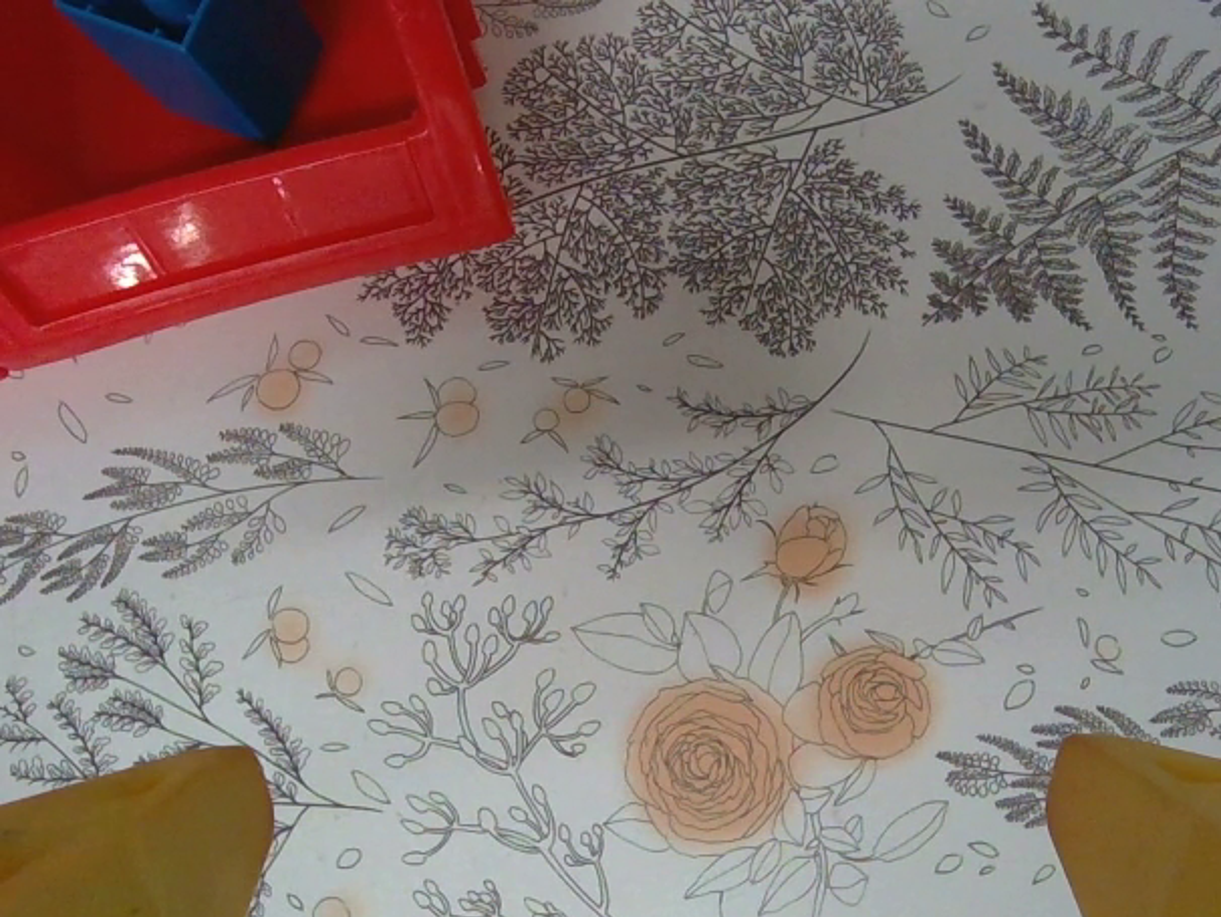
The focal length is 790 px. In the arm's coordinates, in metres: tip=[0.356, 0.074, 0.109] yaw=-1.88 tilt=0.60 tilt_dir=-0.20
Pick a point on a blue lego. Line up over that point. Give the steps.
Blue lego: at (230, 65)
Where the gripper would land: (684, 694)
Gap right in the picture ≈ -0.099 m
Gap up in the picture ≈ 0.144 m
Picture right, in the arm's axes = (cos(yaw), sin(yaw)) = (cos(-1.88), sin(-1.88)) = (-0.304, -0.953)
Picture up, in the arm's axes = (-sin(yaw), cos(yaw)) = (0.953, -0.304)
Move = gap right × picture right + gap up × picture up = -0.099 × (-0.304, -0.953) + 0.144 × (0.953, -0.304) = (0.167, 0.051) m
New position = tip + move = (0.356, 0.074) + (0.167, 0.051) = (0.523, 0.125) m
Length of the move = √(0.167² + 0.051²) = 0.175 m
Lined up before moving (within 0.02 m)? 0.175 ≥ 0.02, so no
